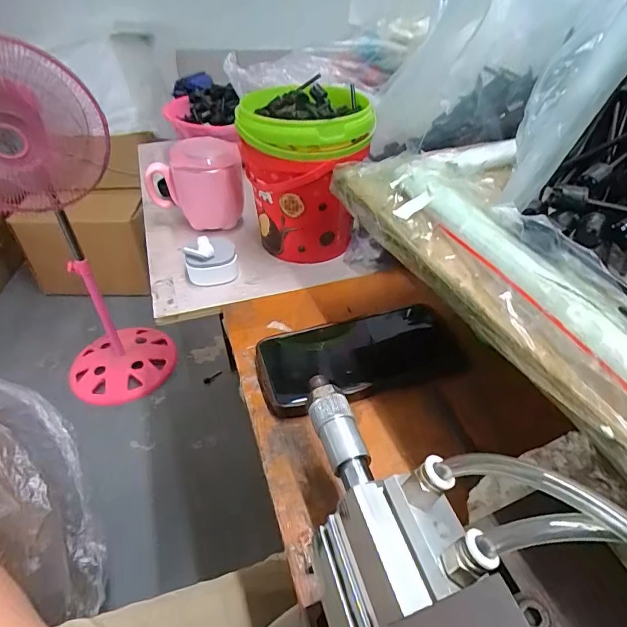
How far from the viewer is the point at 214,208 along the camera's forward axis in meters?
0.578

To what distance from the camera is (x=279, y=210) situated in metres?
0.450

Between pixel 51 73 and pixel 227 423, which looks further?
pixel 227 423

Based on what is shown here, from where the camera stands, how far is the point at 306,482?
0.958 feet

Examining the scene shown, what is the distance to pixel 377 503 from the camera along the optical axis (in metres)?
0.184

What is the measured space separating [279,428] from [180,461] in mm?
879

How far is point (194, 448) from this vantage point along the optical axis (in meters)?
1.132

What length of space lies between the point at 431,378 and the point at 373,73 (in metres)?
0.498

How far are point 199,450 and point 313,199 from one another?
89.1cm

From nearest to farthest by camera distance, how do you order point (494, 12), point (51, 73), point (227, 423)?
point (494, 12)
point (51, 73)
point (227, 423)

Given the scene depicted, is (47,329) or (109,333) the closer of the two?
(109,333)

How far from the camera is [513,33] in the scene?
0.506 metres

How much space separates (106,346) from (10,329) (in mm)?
537

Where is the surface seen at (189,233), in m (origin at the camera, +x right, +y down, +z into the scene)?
(-0.152, -0.097, 0.536)

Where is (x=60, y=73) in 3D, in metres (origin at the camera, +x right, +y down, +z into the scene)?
(-0.465, -0.441, 0.806)

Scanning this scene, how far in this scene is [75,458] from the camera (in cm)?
77.4

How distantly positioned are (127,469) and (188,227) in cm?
78.7

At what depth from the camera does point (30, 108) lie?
33.67 inches

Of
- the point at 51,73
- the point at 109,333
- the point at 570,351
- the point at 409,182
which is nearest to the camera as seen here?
the point at 570,351

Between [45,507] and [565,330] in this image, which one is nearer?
[565,330]

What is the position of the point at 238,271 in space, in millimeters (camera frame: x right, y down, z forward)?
(-80, -45, 469)

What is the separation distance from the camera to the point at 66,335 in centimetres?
162.5

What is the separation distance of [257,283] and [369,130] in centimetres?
18.8
